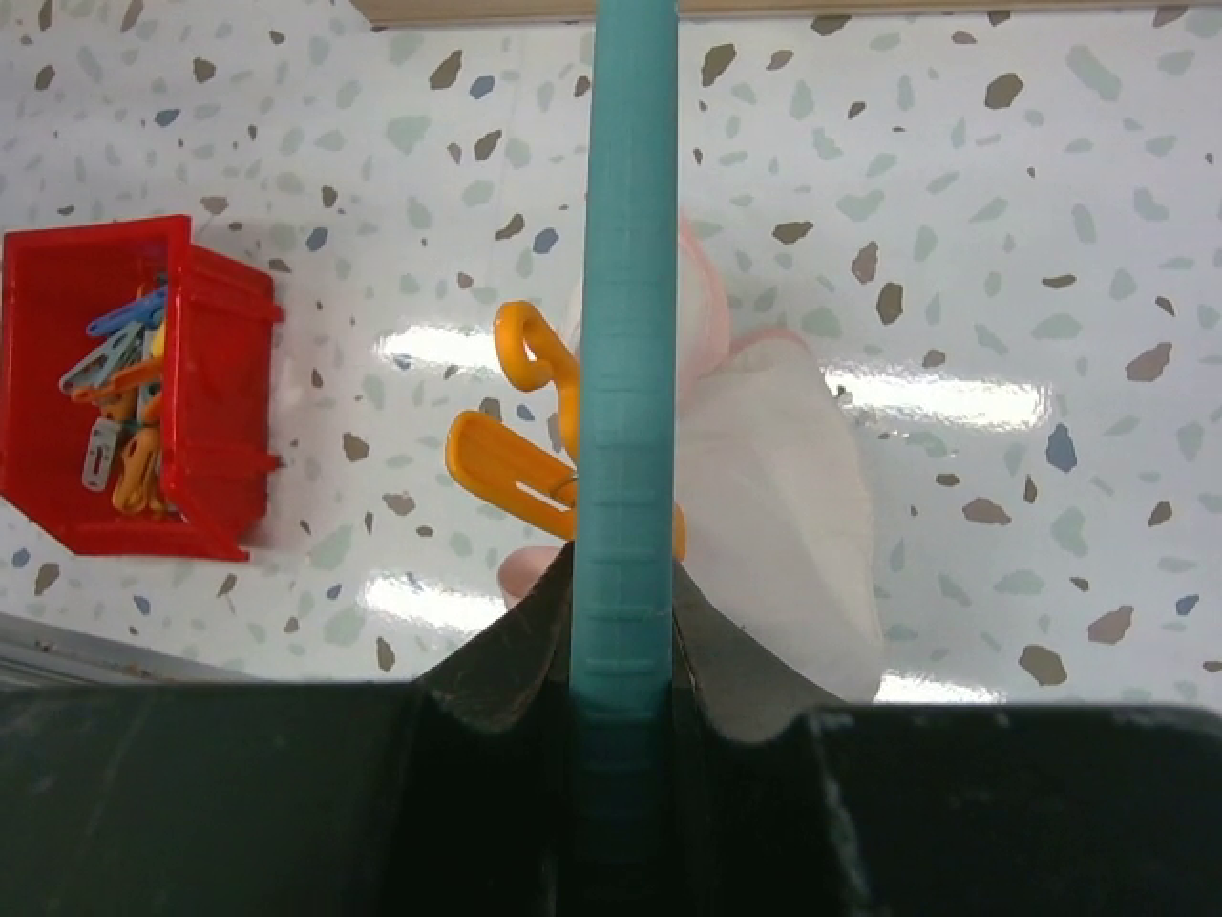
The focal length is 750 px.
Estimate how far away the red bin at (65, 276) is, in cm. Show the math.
Real size ≈ 18.4 cm
Edge pixels: (135, 552), (144, 220)
Size in the image = √((144 - 135)² + (552 - 220)²) = 332 px
Depth = focal length · real size / size in the image = 750 · 18.4 / 332 = 41.6 cm
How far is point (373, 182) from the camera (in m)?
0.44
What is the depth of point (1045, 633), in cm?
34.2
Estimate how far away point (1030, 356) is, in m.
0.35
